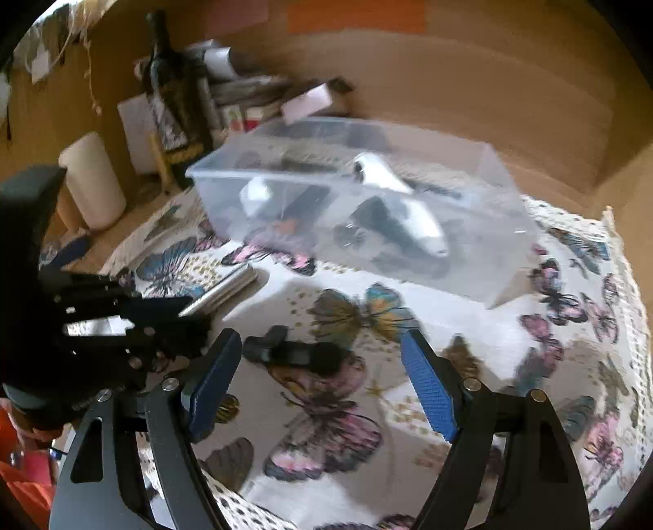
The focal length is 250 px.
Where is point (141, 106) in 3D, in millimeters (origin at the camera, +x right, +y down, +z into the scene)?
(-293, -269, 265)

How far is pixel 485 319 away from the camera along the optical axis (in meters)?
0.15

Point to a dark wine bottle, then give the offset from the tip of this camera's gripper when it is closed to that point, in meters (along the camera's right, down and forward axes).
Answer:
(172, 94), offset (-0.185, -0.255, 0.084)

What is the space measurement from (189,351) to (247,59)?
40.6 centimetres

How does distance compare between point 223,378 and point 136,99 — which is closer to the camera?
point 223,378

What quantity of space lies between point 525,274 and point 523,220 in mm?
100

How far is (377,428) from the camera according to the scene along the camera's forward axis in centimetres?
11.4

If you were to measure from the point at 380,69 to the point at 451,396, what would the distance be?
0.38m

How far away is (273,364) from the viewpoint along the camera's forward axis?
0.14 metres

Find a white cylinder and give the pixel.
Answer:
(92, 182)

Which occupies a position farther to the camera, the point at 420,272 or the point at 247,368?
the point at 420,272

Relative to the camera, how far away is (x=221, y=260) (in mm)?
204

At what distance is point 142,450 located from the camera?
96mm

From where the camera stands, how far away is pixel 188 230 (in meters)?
0.24

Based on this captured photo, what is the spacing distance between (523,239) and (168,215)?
0.35m

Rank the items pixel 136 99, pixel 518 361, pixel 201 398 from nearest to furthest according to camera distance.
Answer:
pixel 201 398 → pixel 518 361 → pixel 136 99

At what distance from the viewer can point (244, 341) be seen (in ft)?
0.51

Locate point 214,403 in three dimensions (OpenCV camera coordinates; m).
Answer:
(-0.037, 0.046, 0.074)

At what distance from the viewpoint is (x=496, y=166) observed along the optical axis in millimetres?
172
